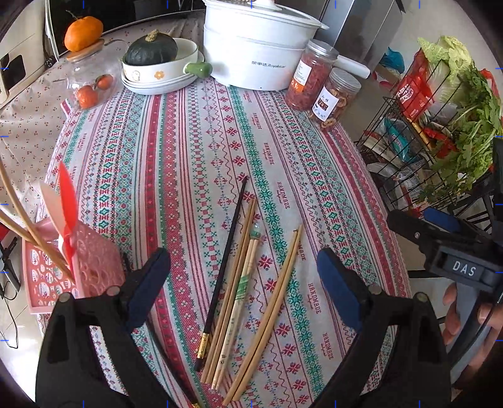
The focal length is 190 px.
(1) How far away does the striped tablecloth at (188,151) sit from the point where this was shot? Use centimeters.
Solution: 26.0 centimetres
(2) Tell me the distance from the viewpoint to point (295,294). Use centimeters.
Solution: 19.6 centimetres
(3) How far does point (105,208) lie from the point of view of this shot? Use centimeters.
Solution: 20.4 centimetres
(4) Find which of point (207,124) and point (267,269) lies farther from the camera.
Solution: Point (207,124)
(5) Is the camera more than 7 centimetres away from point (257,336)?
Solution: Yes
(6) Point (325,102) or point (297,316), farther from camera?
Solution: Point (325,102)
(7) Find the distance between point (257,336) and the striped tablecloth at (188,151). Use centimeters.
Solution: 25.1 centimetres
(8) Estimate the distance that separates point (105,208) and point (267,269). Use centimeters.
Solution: 21.7 centimetres
